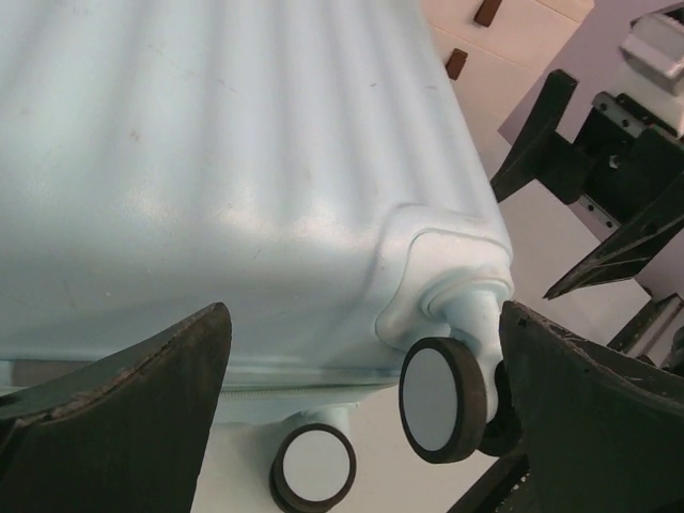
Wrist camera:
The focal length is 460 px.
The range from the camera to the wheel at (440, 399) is 20cm.
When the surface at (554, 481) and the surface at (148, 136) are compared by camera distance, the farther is the surface at (148, 136).
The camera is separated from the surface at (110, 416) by 8cm.
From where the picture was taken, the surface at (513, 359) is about 13cm away.
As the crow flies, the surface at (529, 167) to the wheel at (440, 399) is 24cm.
